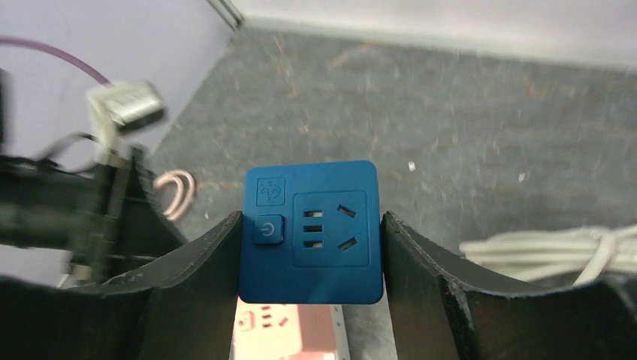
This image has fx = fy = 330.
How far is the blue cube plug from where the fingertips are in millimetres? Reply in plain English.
Distance is 22 millimeters.
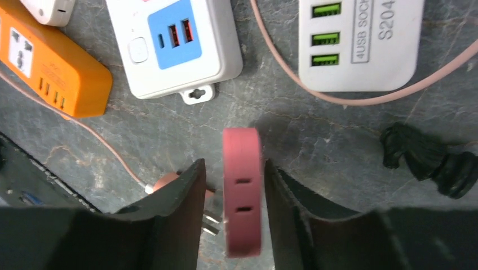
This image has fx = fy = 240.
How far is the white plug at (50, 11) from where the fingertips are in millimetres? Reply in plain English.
Distance is 211 millimeters.
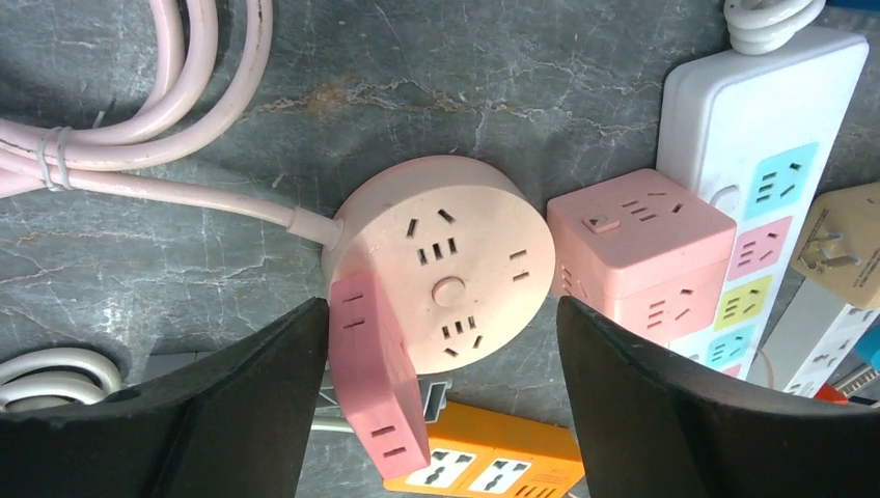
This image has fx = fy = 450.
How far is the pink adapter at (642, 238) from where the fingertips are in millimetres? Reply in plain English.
Distance is 91 millimeters.
